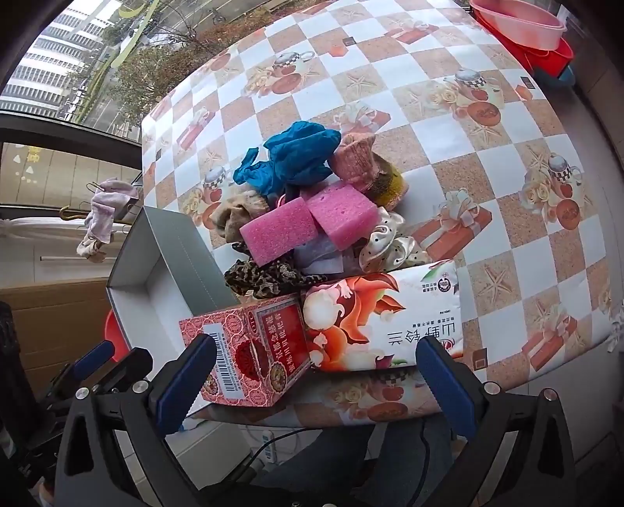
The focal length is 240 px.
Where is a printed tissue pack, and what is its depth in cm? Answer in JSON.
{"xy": [367, 321], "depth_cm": 21.2}
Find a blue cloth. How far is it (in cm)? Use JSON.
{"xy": [300, 152], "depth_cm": 20.6}
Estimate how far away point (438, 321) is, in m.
0.19
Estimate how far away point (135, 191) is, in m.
0.86
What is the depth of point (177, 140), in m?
0.38
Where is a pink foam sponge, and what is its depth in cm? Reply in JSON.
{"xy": [272, 234], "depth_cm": 22.5}
